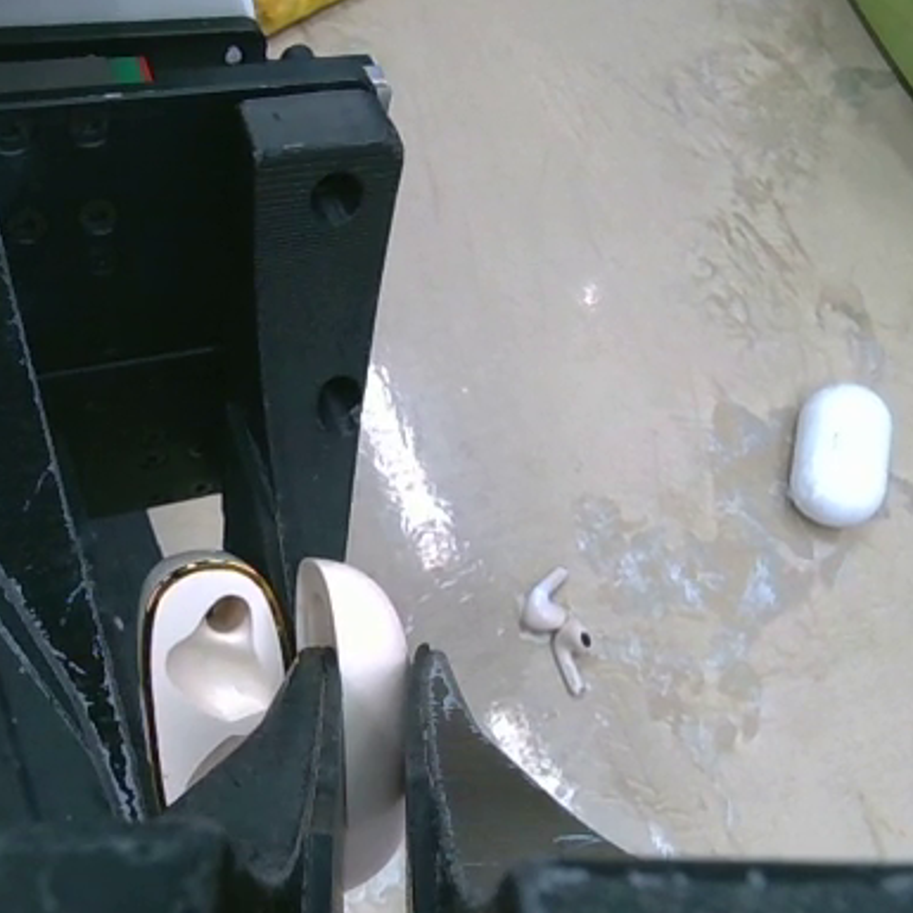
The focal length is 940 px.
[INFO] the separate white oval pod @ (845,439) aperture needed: 40 millimeters.
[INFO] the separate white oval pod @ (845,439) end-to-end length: 65 millimeters.
